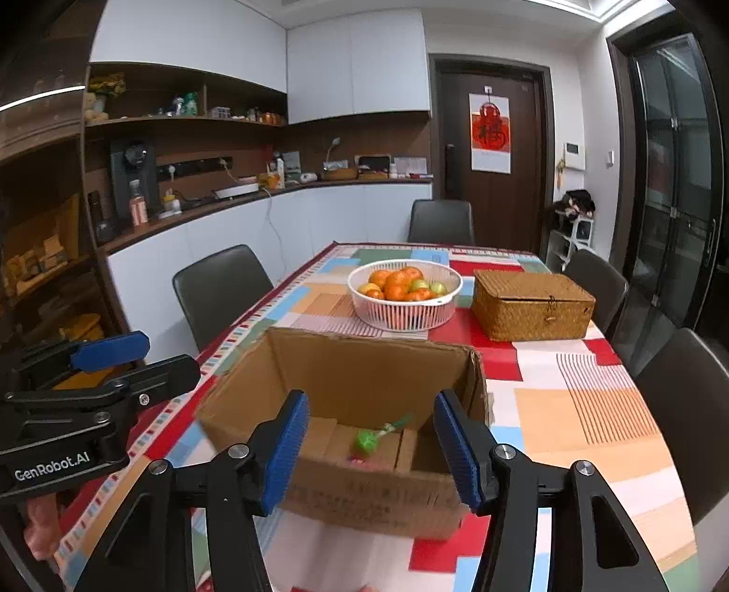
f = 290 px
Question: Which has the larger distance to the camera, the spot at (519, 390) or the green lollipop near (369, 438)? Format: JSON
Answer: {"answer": "spot at (519, 390)"}

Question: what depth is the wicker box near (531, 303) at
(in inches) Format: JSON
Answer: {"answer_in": 18.7}

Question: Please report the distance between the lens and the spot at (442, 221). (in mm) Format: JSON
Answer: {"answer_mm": 1633}

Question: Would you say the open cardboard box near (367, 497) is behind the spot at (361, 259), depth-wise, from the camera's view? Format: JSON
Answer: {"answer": false}

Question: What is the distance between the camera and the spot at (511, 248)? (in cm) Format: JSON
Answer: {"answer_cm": 226.7}

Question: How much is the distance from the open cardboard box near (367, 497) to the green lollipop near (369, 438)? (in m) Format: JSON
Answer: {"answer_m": 0.141}

